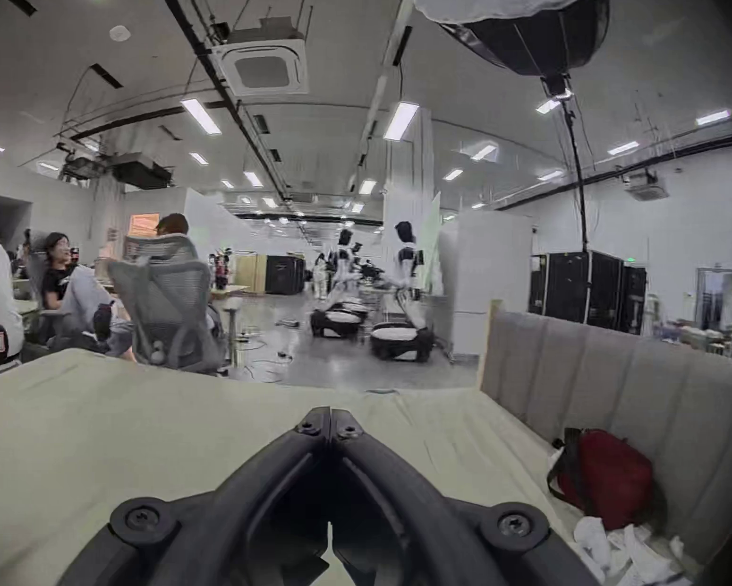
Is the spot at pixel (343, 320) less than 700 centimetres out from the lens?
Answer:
Yes
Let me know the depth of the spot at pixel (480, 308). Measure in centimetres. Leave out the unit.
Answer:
293.1
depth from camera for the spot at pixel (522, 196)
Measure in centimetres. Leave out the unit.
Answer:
664.8
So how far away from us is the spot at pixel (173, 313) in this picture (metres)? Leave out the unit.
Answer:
0.918
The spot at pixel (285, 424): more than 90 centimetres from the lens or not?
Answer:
No
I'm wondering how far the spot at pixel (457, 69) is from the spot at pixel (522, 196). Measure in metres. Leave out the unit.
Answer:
4.244
